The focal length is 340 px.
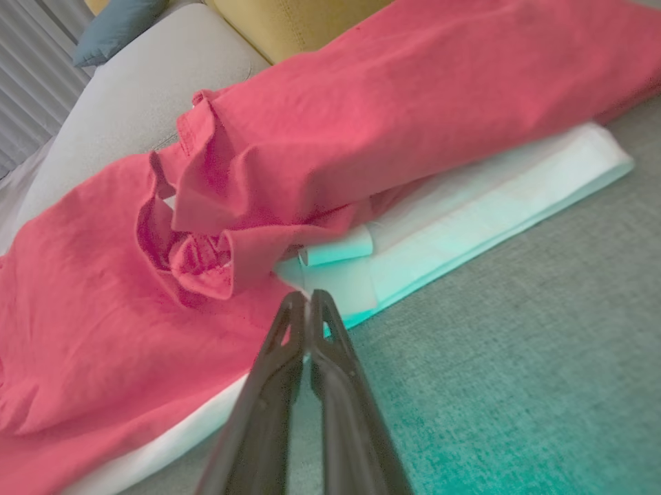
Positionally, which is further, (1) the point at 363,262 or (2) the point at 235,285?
(1) the point at 363,262

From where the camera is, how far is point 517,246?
12.2 centimetres

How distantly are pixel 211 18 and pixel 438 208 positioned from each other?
3.335 feet

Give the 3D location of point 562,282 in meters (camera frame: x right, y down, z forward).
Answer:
(0.073, 0.011, 0.110)

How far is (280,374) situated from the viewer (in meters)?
0.07

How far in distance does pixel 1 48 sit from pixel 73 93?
0.59 meters

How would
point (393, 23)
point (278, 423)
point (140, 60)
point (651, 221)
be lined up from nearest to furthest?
point (278, 423) → point (651, 221) → point (393, 23) → point (140, 60)

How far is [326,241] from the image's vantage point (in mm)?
124

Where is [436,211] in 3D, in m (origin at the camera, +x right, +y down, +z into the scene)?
(0.039, -0.013, 0.132)

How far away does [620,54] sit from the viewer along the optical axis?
0.428 feet

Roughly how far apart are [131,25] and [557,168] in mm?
1652

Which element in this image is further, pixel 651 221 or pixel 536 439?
pixel 651 221

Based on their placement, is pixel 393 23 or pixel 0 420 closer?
pixel 0 420

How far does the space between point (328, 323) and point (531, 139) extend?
0.321 feet

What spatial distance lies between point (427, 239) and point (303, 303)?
0.06 metres

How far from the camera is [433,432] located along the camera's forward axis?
0.10 m

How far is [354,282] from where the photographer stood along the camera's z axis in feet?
0.41

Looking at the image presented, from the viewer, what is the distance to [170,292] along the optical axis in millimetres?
121

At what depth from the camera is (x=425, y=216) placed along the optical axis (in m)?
0.13

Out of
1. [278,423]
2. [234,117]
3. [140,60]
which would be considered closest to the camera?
[278,423]

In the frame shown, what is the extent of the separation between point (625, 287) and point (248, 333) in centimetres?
11.8

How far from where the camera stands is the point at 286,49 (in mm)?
485

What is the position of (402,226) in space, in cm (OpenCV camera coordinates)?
(2.7, -0.8, 13.2)
